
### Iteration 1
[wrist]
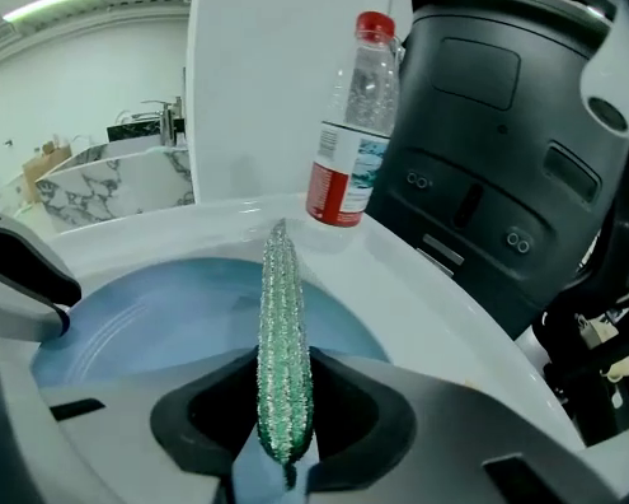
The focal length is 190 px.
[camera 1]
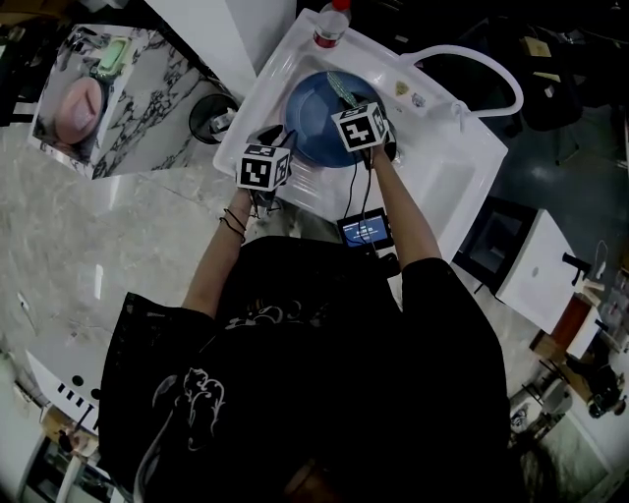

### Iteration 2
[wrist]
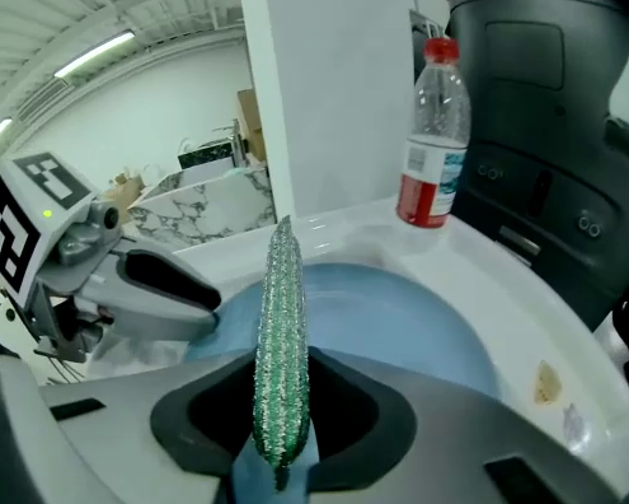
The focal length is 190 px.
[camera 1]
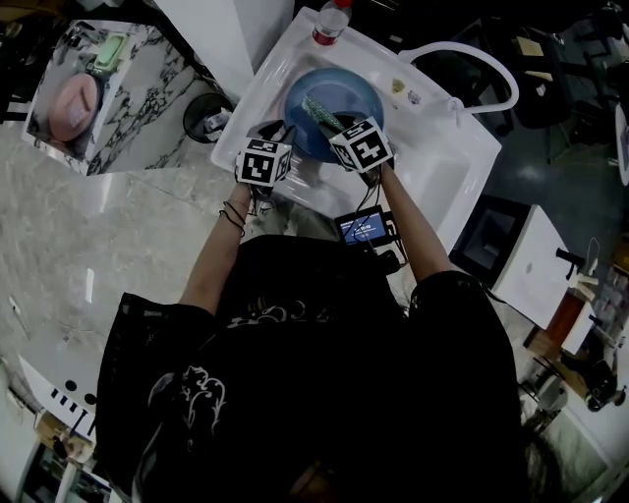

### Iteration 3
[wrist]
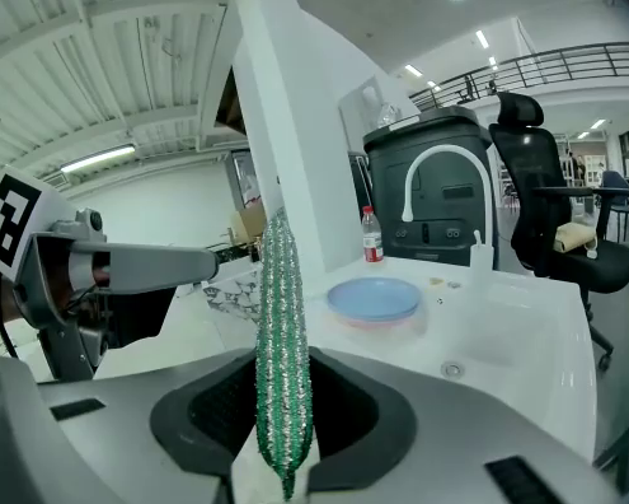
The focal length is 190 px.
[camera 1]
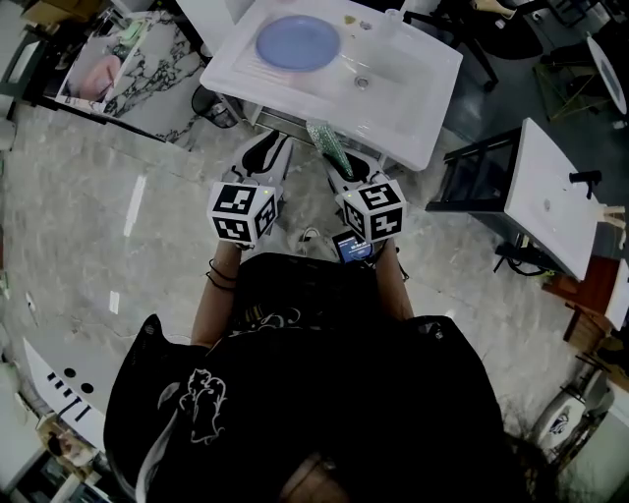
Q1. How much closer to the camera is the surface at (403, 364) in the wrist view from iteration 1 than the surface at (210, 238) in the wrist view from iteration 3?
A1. 320.9 cm.

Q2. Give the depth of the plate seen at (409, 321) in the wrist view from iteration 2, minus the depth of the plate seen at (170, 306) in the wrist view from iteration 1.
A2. 4.5 cm.

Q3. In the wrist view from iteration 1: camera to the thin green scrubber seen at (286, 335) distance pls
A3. Roughly 8.2 cm.

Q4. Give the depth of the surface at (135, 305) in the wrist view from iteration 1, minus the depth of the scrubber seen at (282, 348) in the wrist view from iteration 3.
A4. 3.9 cm.

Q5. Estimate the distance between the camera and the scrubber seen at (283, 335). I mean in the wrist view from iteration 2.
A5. Roughly 8.1 cm.

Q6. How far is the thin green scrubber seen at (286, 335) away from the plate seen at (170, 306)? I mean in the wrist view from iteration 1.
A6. Roughly 11.7 cm.

